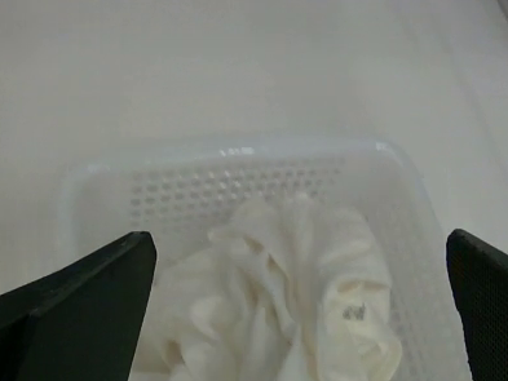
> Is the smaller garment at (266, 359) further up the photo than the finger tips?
No.
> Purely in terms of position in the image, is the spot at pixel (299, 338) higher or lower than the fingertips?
In the image, the spot at pixel (299, 338) appears lower than the fingertips.
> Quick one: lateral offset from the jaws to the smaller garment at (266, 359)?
1.4 cm to the left or so.
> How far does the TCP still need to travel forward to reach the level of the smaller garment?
That'd be 1.7 cm.
